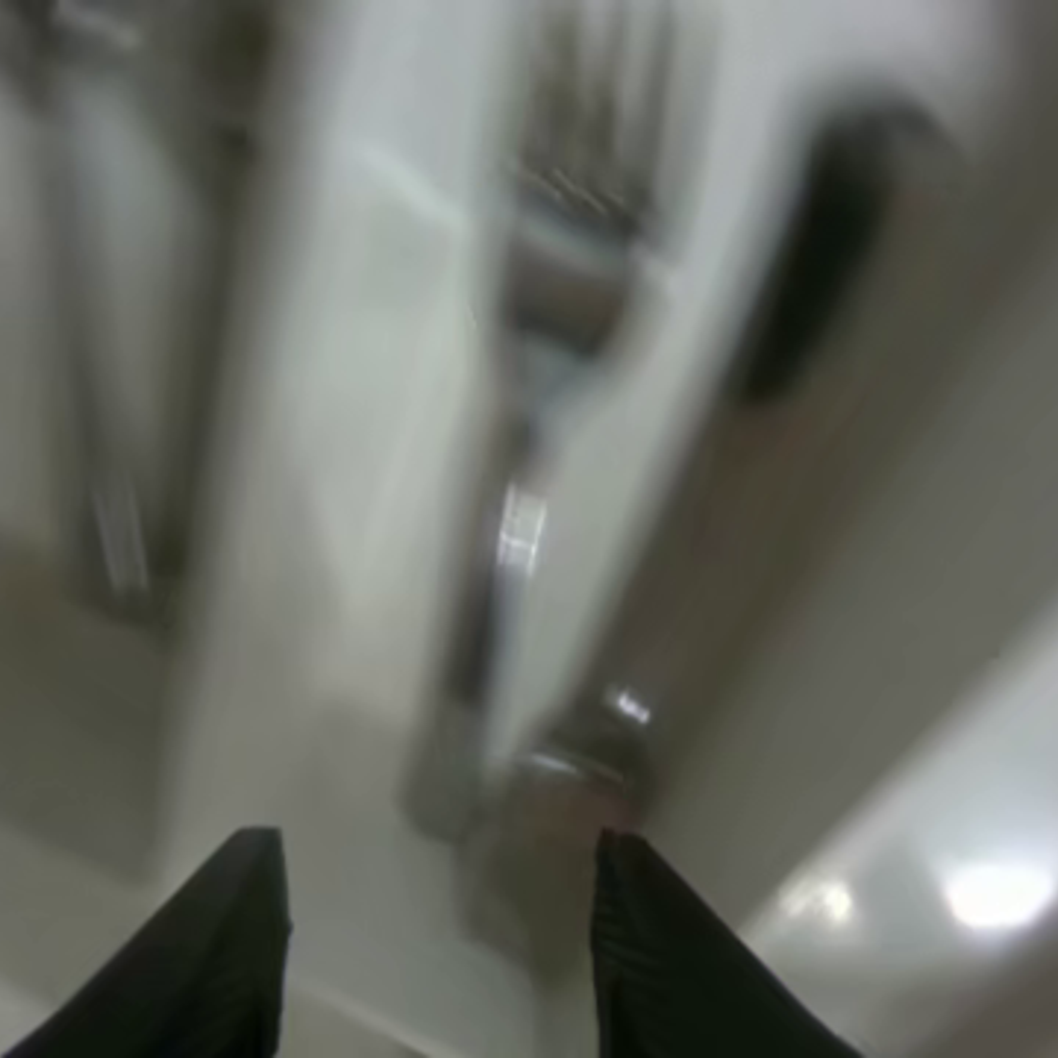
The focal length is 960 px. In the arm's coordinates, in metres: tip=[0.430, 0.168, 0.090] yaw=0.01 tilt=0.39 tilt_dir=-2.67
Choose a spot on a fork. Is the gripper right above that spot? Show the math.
Fork: at (589, 210)
Spot straight below the gripper: (612, 441)
Gap right in the image ≈ -0.009 m
Gap up in the image ≈ 0.039 m
Image right, in the arm's axes = (cos(yaw), sin(yaw)) = (cos(0.01), sin(0.01)) = (1.000, 0.010)
Image up, in the arm's axes = (-sin(yaw), cos(yaw)) = (-0.010, 1.000)
Move = gap right × image right + gap up × image up = -0.009 × (1.000, 0.010) + 0.039 × (-0.010, 1.000) = (-0.009, 0.039) m
Goal = tip + move = (0.430, 0.168) + (-0.009, 0.039) = (0.421, 0.207) m
Length of the move = √((-0.009)² + 0.039²) = 0.040 m
Lined up (within 0.02 m)? 0.040 ≥ 0.02, so no
